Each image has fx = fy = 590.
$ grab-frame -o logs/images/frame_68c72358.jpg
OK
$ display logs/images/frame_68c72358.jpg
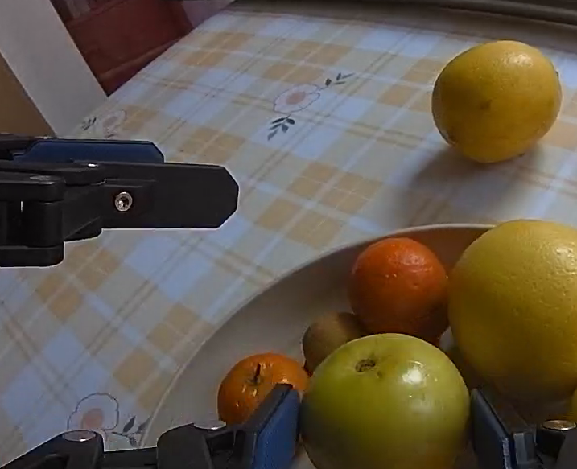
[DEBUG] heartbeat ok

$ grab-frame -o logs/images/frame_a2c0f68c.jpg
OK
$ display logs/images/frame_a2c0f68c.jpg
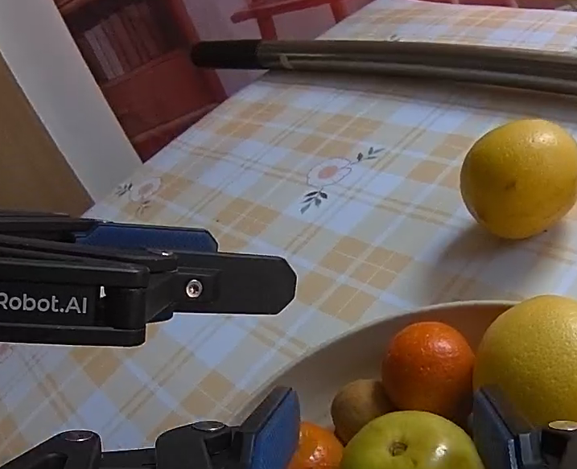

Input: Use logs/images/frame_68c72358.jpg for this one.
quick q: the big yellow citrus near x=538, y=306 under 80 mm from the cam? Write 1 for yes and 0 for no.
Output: 0
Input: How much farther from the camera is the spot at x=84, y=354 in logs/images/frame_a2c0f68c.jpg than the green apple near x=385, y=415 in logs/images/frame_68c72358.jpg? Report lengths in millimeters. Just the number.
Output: 228
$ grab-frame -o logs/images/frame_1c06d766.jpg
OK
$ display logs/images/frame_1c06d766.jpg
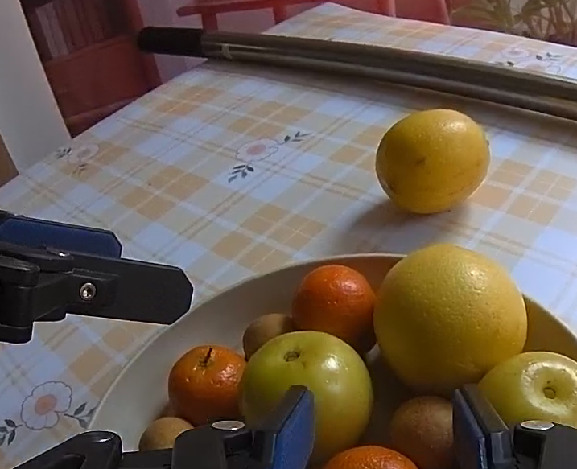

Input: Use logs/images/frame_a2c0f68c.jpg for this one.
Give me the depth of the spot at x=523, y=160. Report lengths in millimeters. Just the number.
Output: 246
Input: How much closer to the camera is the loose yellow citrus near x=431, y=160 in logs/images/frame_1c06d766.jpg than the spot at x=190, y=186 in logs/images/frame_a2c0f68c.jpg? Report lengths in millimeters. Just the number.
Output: 164
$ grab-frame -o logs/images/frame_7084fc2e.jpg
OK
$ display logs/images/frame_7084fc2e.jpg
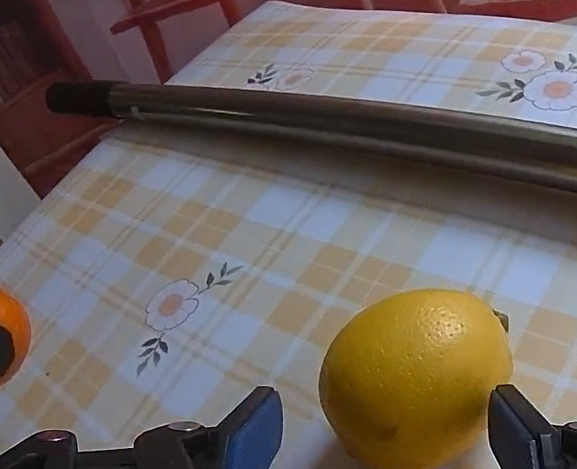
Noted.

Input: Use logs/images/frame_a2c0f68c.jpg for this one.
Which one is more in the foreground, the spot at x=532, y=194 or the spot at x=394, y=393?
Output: spot at x=394, y=393
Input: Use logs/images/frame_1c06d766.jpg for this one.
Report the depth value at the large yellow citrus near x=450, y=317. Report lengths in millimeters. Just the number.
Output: 197
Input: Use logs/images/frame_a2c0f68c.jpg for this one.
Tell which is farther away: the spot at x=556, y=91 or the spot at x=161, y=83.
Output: spot at x=161, y=83
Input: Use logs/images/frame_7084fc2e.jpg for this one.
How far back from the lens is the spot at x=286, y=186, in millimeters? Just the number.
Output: 323
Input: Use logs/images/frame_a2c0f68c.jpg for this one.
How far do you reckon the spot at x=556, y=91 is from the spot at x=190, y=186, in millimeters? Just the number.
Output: 271
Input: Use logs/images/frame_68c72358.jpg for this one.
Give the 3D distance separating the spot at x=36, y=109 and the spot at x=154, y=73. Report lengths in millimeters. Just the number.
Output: 807
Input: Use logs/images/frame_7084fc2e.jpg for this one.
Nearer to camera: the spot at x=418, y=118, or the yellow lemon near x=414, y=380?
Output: yellow lemon near x=414, y=380
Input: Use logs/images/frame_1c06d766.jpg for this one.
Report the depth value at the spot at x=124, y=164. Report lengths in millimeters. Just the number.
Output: 455
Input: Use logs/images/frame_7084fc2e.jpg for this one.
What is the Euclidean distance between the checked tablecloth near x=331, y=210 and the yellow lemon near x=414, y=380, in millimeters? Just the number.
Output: 150
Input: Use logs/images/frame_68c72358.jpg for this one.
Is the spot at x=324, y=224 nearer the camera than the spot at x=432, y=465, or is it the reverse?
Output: spot at x=432, y=465
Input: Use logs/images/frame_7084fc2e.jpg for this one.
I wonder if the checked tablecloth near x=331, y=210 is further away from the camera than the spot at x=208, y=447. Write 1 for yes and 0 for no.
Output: 1
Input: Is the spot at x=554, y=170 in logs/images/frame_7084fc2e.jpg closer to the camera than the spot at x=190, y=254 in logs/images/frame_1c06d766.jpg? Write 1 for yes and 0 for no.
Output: 1
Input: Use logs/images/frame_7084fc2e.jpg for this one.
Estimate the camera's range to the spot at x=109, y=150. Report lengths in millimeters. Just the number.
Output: 444
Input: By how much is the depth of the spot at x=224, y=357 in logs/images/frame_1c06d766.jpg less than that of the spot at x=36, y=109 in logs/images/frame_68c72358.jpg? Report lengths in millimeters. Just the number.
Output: 935
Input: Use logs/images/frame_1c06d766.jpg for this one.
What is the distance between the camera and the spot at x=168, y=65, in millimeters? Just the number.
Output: 1032
